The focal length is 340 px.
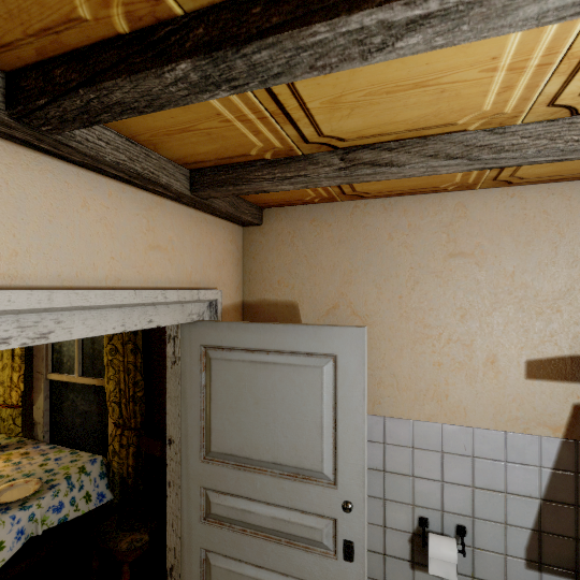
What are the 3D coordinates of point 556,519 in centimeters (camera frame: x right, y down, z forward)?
(153, 131, 199)

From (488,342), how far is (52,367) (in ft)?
12.8

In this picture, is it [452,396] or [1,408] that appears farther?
[1,408]

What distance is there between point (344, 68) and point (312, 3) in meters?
0.15

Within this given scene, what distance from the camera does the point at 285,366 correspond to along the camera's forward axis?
187 centimetres

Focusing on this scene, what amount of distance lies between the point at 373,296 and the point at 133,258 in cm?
149

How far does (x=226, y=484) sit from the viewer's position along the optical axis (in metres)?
1.99

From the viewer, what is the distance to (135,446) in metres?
2.84

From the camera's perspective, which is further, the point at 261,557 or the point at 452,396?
the point at 452,396

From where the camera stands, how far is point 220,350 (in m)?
2.03

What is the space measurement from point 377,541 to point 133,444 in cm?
200

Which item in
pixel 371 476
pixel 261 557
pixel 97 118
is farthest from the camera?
pixel 371 476

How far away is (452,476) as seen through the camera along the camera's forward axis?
2.17 m

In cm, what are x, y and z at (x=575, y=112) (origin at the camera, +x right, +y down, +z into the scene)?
(98, -61, 119)

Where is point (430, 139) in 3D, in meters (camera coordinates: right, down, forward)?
(0.56, -0.60, 1.38)

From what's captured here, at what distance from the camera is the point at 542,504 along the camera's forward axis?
201cm

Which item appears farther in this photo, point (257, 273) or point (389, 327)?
point (257, 273)

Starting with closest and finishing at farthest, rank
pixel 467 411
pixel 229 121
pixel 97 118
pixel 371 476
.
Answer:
pixel 97 118 → pixel 229 121 → pixel 467 411 → pixel 371 476

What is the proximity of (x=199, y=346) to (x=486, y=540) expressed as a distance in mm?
2103

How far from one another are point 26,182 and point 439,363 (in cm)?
228

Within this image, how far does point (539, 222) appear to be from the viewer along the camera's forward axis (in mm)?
2008

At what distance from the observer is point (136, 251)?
5.40ft

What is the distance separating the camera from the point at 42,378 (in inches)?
135
